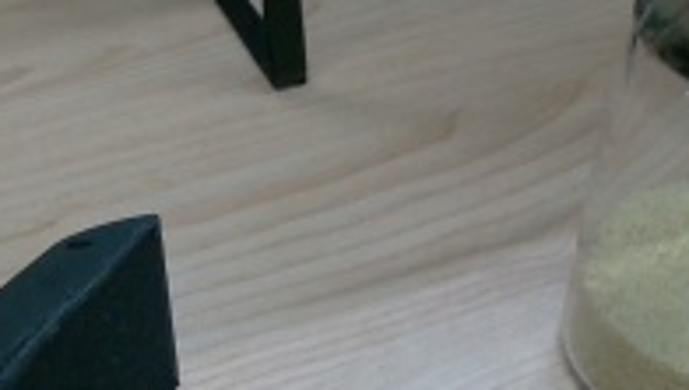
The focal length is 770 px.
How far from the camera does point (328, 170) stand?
0.837ft

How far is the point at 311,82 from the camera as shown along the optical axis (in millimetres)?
298

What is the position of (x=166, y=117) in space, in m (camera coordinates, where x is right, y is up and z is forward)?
(-0.063, 0.027, 0.283)

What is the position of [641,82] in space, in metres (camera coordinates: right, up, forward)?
(0.058, 0.022, 0.146)

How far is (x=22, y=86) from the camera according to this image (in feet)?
0.994

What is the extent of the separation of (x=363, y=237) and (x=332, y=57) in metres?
0.106

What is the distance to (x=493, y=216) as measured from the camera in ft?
0.771

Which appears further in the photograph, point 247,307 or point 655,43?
point 247,307

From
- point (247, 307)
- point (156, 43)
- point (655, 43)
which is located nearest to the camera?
point (655, 43)

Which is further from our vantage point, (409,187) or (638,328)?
(409,187)

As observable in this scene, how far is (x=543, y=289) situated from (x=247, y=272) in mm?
85

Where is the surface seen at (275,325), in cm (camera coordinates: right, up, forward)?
(-1.8, -3.6, 20.8)

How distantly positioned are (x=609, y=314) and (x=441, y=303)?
0.053m

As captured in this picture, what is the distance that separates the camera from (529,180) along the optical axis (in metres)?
0.247

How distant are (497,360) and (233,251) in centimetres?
8.5

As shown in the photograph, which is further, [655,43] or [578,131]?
[578,131]

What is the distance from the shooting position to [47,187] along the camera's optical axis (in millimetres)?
254

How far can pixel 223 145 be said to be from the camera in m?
0.269

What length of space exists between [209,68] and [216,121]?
36 mm

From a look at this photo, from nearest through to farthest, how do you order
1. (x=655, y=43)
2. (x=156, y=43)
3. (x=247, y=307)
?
(x=655, y=43) < (x=247, y=307) < (x=156, y=43)

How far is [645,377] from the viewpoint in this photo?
16.8 centimetres

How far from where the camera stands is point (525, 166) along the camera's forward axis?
25.3 centimetres

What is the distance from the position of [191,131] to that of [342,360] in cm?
11.4
